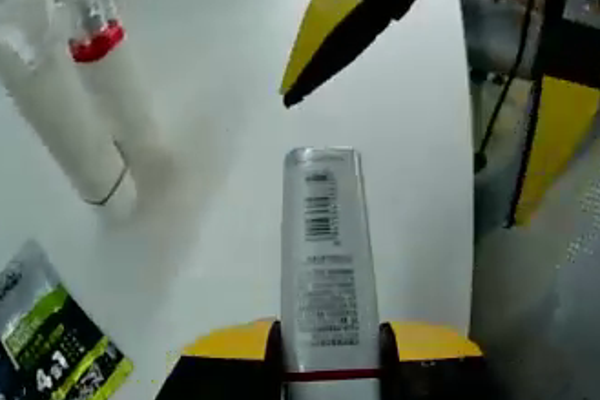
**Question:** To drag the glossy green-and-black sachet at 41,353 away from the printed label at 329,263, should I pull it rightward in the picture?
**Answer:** no

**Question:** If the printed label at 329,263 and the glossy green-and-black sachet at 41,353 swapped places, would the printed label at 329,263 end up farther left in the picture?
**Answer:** yes

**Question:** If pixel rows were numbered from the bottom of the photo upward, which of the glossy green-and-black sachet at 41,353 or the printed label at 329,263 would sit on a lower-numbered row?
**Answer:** the glossy green-and-black sachet

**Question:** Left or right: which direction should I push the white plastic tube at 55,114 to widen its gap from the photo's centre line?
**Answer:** left

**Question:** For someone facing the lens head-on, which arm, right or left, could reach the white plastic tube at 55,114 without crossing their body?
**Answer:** right

